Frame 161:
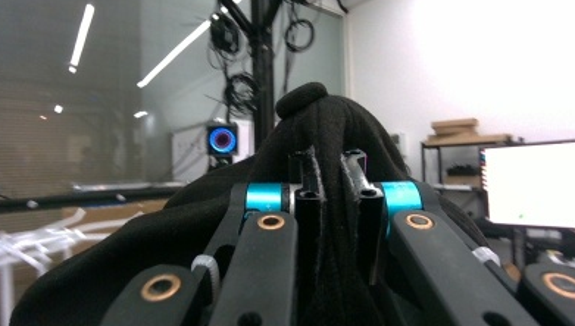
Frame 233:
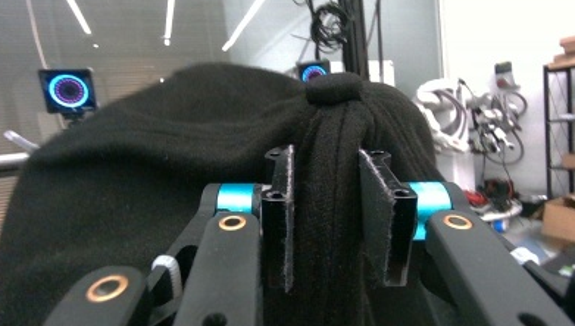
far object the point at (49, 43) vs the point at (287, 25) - the point at (287, 25)
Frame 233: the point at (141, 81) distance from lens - 2.3 meters
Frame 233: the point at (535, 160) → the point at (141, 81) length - 3.3 meters
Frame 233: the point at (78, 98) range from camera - 0.9 meters
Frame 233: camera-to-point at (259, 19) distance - 2.6 meters
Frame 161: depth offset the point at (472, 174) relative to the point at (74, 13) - 0.5 meters
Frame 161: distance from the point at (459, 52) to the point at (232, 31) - 2.4 meters
